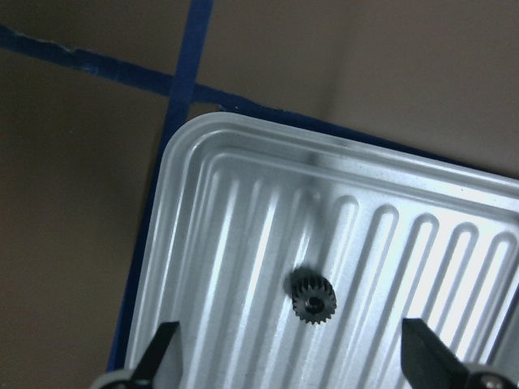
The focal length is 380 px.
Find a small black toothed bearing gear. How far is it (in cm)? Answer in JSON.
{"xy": [314, 301], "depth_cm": 18.6}
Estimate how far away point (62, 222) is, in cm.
19.1
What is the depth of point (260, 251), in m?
0.189
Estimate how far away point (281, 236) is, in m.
0.187
